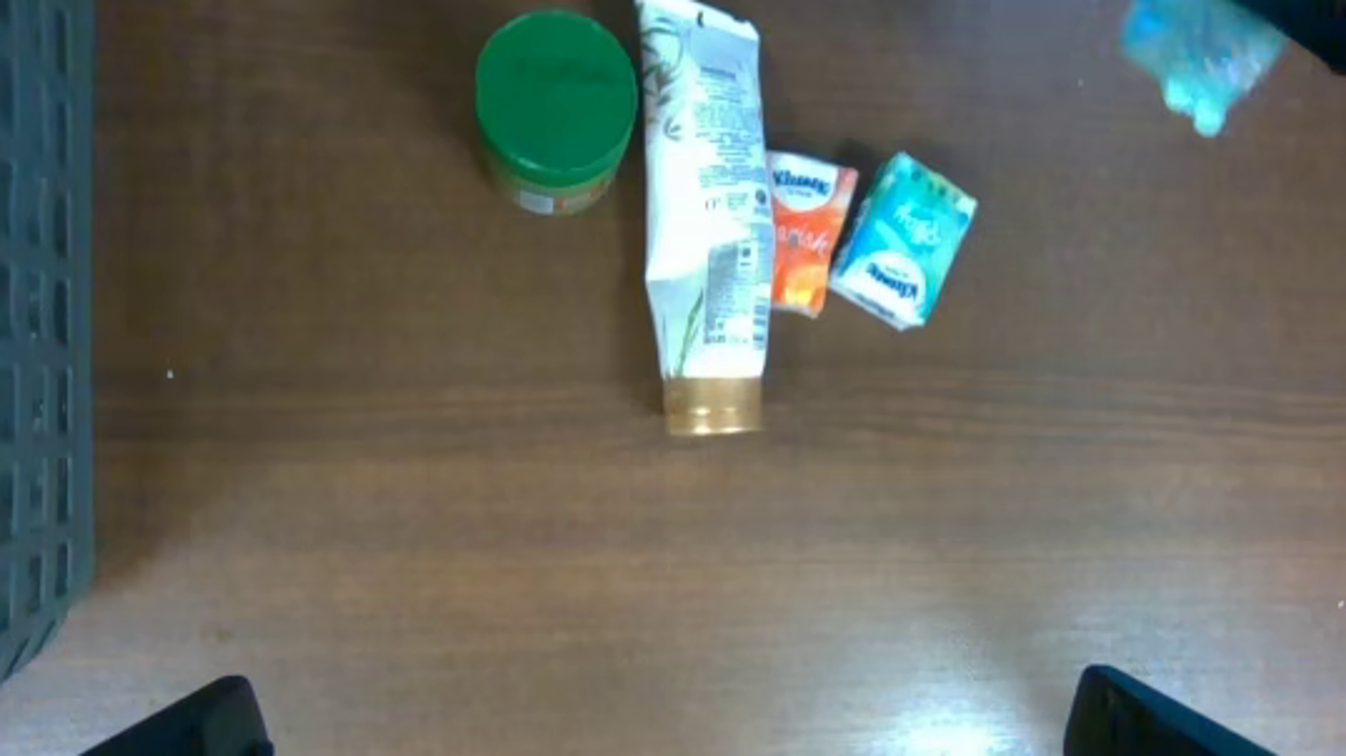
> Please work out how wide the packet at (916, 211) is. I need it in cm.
~5.2cm
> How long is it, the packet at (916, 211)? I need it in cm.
~7.6cm
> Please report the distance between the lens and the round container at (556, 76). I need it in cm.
~32.7cm
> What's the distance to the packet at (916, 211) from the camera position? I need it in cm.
~41.2cm
